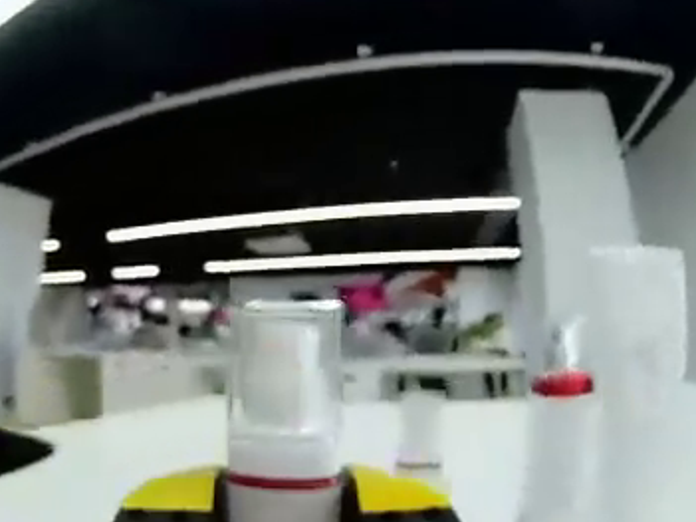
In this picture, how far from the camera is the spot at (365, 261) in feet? around 16.5 feet
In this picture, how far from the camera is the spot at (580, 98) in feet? around 8.4 feet
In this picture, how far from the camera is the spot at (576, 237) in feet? around 8.0 feet
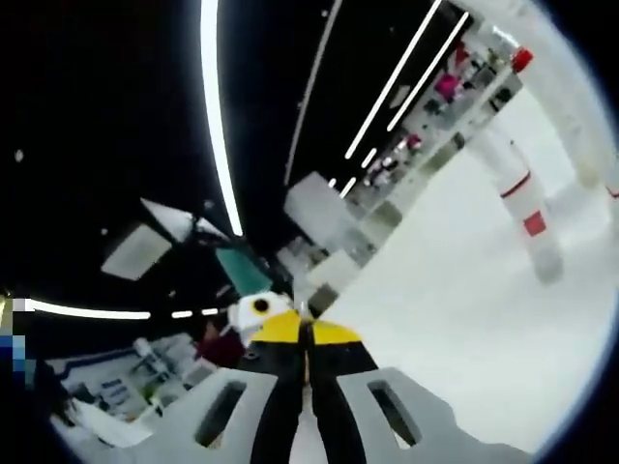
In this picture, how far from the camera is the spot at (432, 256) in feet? around 1.0 feet
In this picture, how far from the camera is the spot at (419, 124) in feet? around 12.0 feet
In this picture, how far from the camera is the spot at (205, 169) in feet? around 9.3 feet
